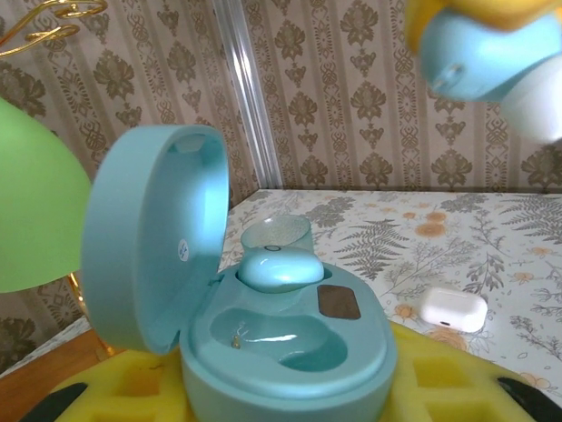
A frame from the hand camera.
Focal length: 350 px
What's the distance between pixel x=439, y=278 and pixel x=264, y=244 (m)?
0.205 meters.

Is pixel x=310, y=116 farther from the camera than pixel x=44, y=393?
Yes.

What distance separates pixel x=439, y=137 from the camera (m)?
0.621 meters.

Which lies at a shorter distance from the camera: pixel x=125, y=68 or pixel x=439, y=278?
Pixel x=439, y=278.

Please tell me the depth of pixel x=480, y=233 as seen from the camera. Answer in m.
0.466 meters.

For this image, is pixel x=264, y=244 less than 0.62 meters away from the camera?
Yes.

